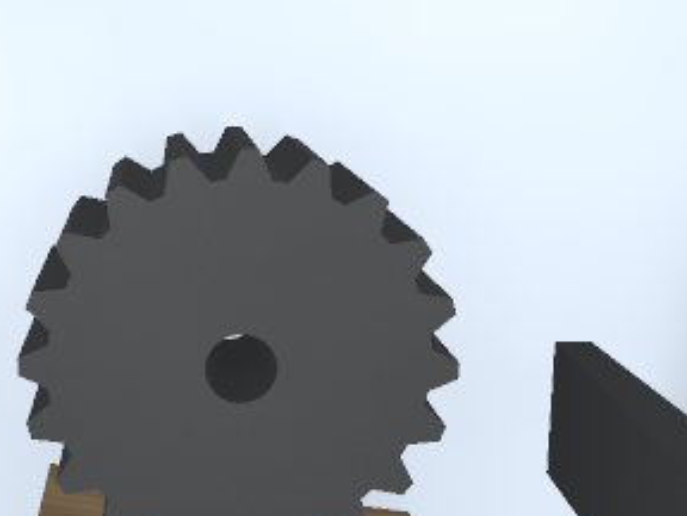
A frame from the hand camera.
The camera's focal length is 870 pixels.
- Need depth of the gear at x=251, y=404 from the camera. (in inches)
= 4.4
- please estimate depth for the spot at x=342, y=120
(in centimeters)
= 12.8
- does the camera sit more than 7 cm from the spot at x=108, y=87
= Yes
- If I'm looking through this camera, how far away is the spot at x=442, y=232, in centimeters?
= 13.5
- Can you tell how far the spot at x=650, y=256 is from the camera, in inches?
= 5.6
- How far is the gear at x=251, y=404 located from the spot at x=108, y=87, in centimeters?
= 4.8
